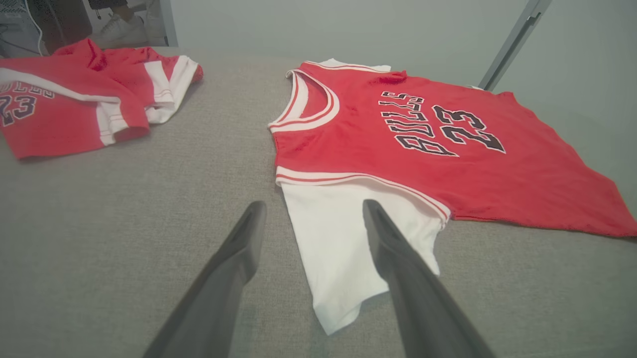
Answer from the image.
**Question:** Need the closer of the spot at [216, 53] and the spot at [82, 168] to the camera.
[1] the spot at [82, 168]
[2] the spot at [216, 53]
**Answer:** 1

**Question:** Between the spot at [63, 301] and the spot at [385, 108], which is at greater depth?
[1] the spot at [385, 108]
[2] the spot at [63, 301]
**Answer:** 1

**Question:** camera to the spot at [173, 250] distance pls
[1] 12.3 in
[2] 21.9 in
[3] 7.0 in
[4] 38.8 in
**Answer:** 3

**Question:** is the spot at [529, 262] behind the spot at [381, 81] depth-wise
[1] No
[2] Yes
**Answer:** 1

